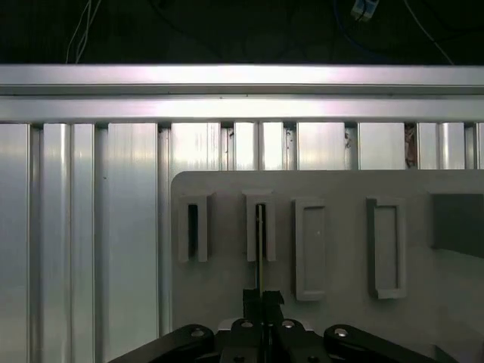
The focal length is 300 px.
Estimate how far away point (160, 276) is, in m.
0.186
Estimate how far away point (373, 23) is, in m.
1.038
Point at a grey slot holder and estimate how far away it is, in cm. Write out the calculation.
Position in the image: (375, 203)
Opposite edges: (386, 197), (387, 298)
Size in pixels = √((387 − 386)² + (298 − 197)²) = 101 px
Actual size ≈ 5.8 cm
Depth = focal length × actual size ÷ size in pixels = 300 × 5.8 ÷ 101 = 17.2 cm
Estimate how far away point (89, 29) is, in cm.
101.3
